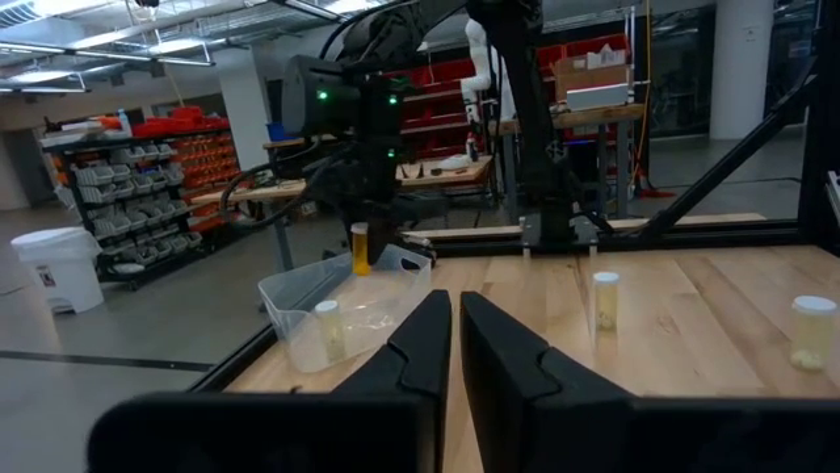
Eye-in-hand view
Along the line the hand is pointing, how far ahead of the fingertips does the white cap @ (809, 304) lie?
Answer:
23.0 centimeters
Left or right of the claw is the white cap @ (809, 304)?
Answer:
Right
